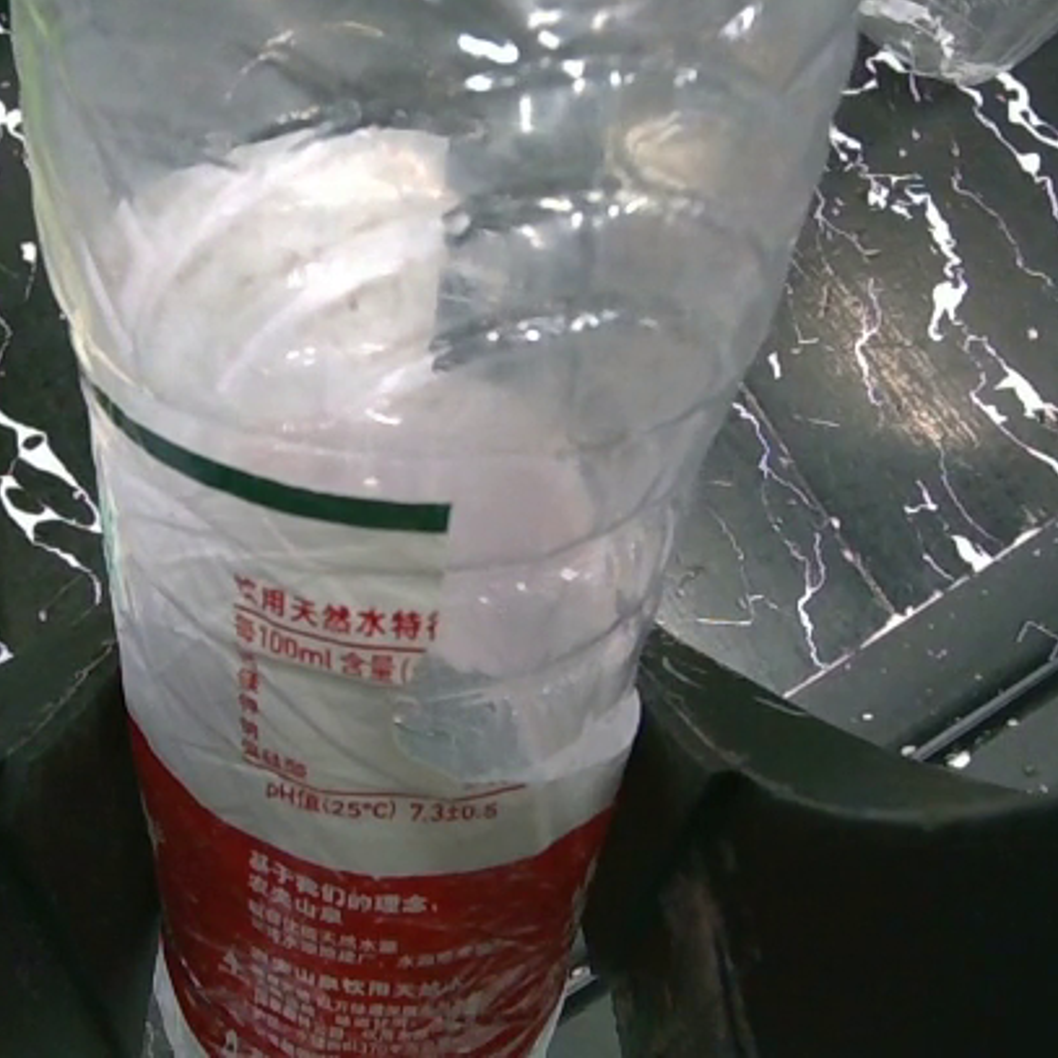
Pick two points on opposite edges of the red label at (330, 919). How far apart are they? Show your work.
Actual span ≈ 3.9 cm
Edge pixels: (162, 888), (566, 964)
Span in pixels = √((566 - 162)² + (964 - 888)²) = 411 px
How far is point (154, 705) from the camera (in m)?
0.083
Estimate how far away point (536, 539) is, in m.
0.065
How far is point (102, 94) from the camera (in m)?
0.063
